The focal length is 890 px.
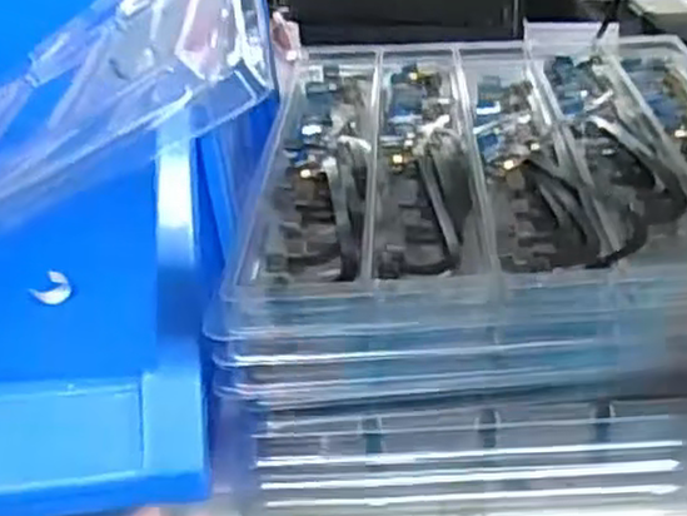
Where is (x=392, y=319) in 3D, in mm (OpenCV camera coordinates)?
(17, 21, 299)

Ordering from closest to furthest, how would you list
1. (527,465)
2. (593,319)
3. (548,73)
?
(593,319) → (527,465) → (548,73)

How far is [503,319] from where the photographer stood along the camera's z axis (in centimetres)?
29.6

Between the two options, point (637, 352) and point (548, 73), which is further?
point (548, 73)

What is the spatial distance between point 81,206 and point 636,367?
297 millimetres

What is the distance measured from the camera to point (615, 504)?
312 mm

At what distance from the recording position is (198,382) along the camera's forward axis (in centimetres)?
29.8

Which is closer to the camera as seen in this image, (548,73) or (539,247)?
(539,247)

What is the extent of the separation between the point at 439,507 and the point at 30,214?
0.832 feet

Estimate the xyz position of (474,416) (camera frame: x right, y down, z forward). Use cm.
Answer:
(4.7, 5.7, 31.3)

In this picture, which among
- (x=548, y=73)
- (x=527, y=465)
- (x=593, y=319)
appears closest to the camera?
(x=593, y=319)

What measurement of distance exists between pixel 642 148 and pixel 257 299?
179 mm

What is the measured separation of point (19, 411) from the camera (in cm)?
30.4

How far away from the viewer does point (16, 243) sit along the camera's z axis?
1.508ft

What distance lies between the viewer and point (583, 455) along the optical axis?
31.4cm

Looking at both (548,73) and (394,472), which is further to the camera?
(548,73)

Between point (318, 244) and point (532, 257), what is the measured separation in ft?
0.25

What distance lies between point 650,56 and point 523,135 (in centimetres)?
13.9

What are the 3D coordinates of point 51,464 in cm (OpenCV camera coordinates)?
(-8.7, 6.4, 29.7)

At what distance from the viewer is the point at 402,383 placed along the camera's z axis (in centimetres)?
31.1

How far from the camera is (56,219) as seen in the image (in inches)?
18.60

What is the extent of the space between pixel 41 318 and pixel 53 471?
182 millimetres

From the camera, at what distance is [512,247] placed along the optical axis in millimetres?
303
